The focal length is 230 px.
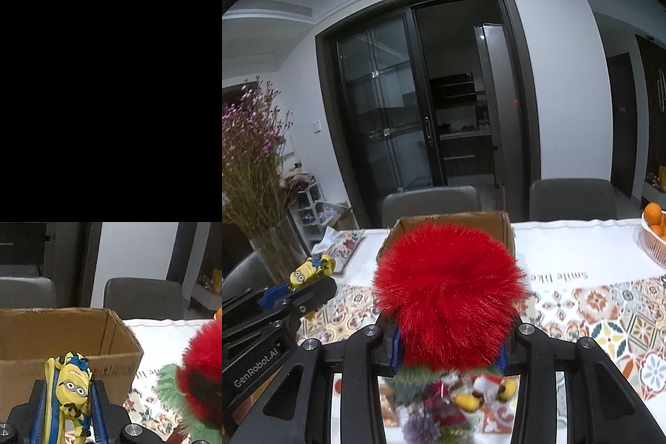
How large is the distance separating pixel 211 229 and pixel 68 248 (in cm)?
200.4

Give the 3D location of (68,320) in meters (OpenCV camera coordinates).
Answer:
(-0.082, -0.024, 0.441)

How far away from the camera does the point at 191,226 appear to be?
2821 mm

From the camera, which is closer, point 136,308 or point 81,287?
point 136,308

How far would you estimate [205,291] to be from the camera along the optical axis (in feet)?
8.819

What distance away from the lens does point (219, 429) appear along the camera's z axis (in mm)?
122

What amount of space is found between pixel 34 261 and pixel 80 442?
3368 mm

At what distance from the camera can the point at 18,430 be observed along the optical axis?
7.7 cm

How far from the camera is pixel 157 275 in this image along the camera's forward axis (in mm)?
1710

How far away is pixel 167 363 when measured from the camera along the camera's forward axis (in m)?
0.613

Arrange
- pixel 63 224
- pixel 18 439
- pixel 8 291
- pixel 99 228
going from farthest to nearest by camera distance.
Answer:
pixel 63 224 → pixel 99 228 → pixel 8 291 → pixel 18 439

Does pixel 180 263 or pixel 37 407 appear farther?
pixel 180 263

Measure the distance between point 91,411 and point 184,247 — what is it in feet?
11.100

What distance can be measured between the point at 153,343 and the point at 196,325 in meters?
0.288

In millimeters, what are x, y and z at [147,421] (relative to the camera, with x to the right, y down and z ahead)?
(78, 175, 430)

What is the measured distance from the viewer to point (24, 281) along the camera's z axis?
2.108 feet

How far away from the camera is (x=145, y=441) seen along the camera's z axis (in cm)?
7.6

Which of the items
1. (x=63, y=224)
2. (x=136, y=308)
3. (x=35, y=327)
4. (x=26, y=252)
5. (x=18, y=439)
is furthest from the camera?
(x=26, y=252)

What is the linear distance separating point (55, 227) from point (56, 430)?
164.1 centimetres

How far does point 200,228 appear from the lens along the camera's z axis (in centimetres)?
267.3

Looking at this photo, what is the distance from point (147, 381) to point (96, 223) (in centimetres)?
115.0

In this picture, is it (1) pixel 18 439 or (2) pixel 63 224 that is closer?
(1) pixel 18 439

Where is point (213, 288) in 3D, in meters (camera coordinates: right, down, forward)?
(1.320, -0.553, 2.664)
